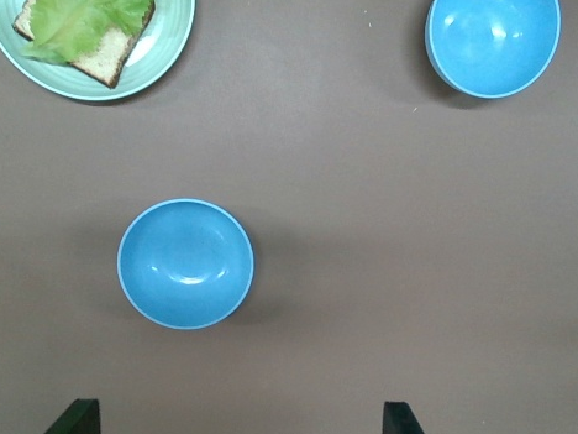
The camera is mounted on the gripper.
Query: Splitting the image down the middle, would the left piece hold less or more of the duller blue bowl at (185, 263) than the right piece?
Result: more
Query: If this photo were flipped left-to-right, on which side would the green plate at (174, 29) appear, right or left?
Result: right
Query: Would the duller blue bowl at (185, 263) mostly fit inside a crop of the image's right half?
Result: no
